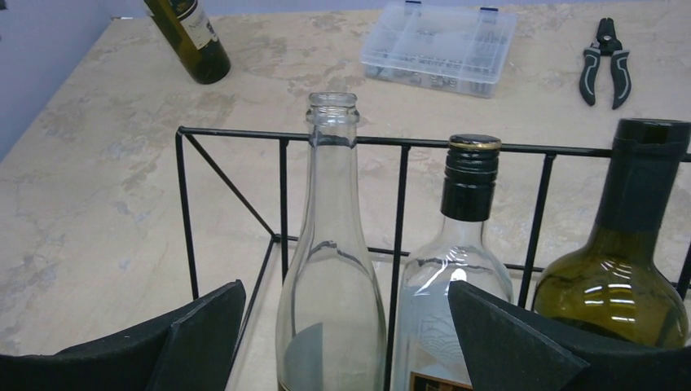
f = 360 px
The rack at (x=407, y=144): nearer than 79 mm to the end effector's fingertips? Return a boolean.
False
